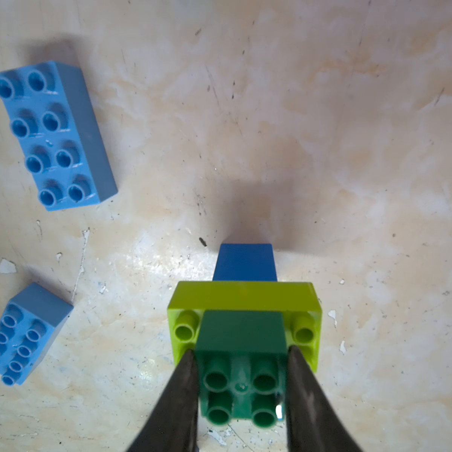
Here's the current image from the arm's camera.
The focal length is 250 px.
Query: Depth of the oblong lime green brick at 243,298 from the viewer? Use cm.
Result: around 9.8cm
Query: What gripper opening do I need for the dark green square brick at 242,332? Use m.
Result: around 0.029m
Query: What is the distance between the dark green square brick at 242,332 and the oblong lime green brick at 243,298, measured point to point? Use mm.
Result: around 15mm
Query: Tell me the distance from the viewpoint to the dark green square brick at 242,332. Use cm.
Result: around 8.5cm
